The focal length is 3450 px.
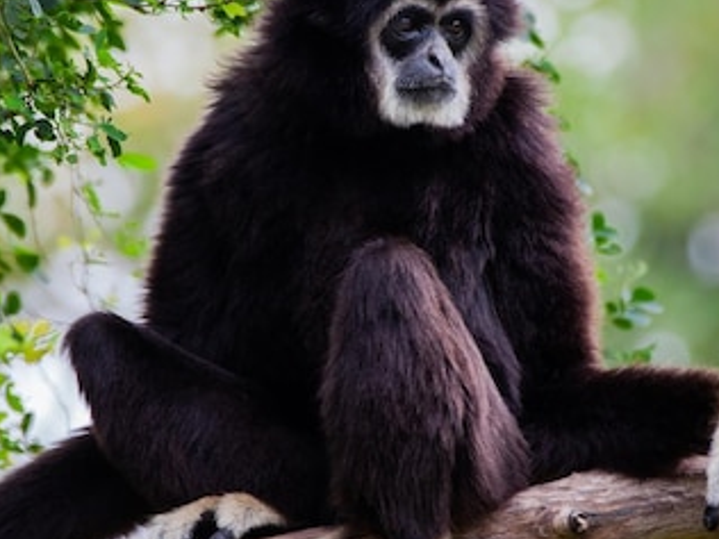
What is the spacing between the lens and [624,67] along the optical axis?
2007 inches

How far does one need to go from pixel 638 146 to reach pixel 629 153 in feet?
0.86

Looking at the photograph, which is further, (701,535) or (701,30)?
(701,30)

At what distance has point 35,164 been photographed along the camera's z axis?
15185 millimetres

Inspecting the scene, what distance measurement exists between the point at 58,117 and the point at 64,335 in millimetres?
811

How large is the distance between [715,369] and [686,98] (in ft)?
124

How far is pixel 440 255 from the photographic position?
42.2 feet

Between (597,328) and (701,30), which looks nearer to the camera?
(597,328)

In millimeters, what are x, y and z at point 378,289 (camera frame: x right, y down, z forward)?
(66, 70, 11799)

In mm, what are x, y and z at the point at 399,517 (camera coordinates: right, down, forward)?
(133, 829, 11536)

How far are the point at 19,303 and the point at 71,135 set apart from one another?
272 centimetres

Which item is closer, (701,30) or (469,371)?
(469,371)

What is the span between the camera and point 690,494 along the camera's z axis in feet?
38.3

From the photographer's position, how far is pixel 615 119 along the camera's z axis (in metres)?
47.9

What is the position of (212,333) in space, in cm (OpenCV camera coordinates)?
(-58, 25, 1356)

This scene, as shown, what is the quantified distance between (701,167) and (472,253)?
36129mm

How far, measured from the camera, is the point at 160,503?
1269cm

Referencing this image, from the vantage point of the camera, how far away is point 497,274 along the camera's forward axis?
1309cm

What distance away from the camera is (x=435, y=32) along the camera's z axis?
1386 cm

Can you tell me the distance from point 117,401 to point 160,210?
5.90ft

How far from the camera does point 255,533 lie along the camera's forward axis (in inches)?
477
